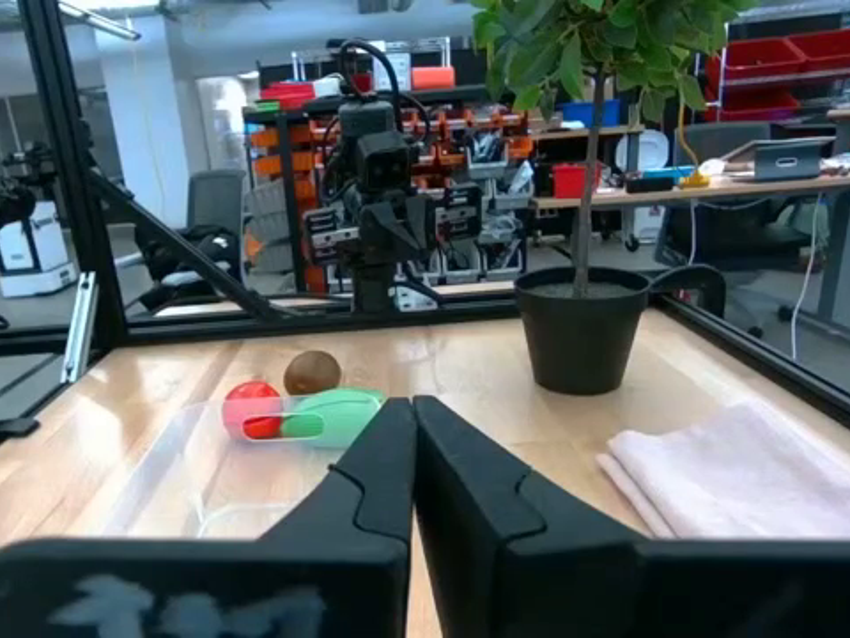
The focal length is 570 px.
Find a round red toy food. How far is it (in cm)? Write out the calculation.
Pixel: (250, 413)
Edges: (253, 381), (253, 438)
Size in the image = 438 − 381 = 57 px
Real size ≈ 4.9 cm
Distance from the camera = focal length × real size ÷ size in the image = 570 × 4.9 ÷ 57 = 49.0 cm
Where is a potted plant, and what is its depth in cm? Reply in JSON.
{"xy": [556, 43], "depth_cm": 39.5}
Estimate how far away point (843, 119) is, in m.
2.98
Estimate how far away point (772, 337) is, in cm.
257.0
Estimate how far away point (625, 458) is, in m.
0.40
